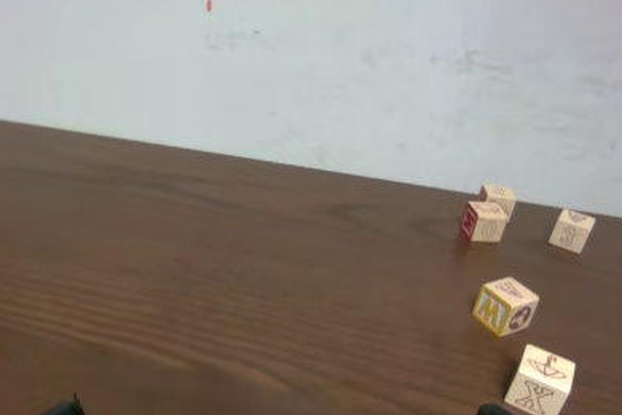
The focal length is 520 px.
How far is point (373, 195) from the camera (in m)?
0.569
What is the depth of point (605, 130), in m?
0.532
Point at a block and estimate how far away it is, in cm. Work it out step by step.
Location: (543, 380)
Edge pixels: (529, 414), (554, 355)
Apparent size = sqrt((554 - 529)**2 + (414 - 355)**2) = 64 px
Physical size ~ 4.0 cm
Distance = focal length * physical size / apparent size = 520 * 4.0 / 64 = 32.5 cm
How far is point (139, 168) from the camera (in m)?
0.579
